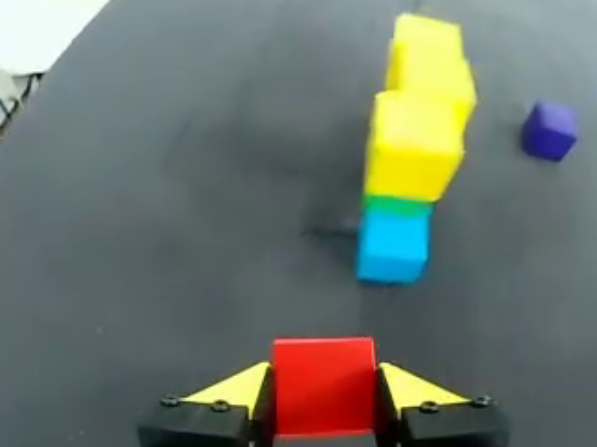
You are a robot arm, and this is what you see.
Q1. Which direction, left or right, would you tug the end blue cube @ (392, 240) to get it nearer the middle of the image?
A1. left

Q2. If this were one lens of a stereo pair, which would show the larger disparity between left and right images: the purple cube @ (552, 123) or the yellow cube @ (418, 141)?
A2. the yellow cube

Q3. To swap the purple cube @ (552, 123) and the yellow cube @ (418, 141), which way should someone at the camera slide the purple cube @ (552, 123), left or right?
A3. left

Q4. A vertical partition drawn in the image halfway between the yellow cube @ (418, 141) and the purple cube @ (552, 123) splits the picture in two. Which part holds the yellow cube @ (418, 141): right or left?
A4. left

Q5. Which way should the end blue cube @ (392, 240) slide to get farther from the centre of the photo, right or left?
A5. right

